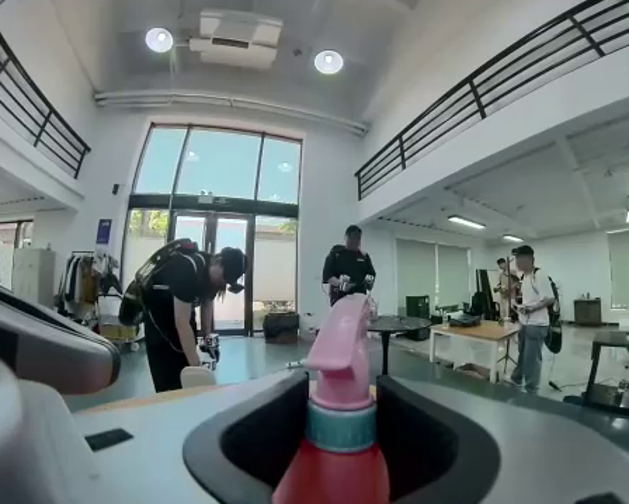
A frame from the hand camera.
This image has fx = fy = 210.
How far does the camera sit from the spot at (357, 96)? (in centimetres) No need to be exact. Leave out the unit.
414
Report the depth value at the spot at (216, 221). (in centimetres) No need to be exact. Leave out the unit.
381
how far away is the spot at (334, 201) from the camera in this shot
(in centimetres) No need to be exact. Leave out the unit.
418
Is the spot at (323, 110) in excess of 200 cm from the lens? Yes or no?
yes
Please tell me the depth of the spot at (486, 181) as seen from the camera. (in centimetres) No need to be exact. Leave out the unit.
228
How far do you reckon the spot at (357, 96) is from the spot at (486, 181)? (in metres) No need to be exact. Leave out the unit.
3.42
